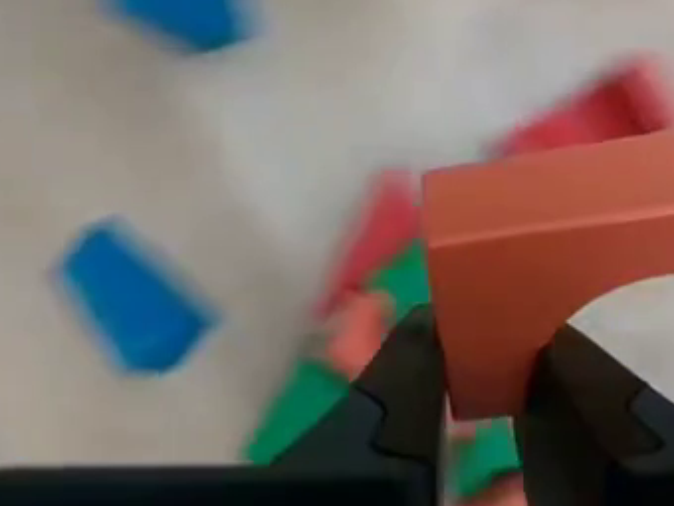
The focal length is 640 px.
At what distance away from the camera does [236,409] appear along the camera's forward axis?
10.63 inches

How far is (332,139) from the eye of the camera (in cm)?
25.4

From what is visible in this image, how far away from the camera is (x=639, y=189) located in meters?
0.077

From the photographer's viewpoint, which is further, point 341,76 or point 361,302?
point 341,76

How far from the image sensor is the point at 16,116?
27.5cm

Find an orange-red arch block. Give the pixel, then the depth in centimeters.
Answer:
[651, 254], 7.5 centimeters

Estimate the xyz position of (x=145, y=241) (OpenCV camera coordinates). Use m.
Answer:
(-0.077, -0.005, 0.271)

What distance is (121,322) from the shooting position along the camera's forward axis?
255mm

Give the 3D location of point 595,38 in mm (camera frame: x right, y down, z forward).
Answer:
(100, -83, 233)

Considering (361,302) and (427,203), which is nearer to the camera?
(427,203)

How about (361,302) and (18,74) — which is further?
(18,74)

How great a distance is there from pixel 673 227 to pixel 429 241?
0.030 meters

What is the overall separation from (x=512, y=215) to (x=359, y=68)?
7.30 inches

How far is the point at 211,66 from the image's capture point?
0.260 metres

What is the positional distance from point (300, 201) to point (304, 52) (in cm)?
5.9

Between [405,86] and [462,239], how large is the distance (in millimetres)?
183

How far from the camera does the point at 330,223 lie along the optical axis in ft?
0.844

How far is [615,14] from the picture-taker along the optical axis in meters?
0.231
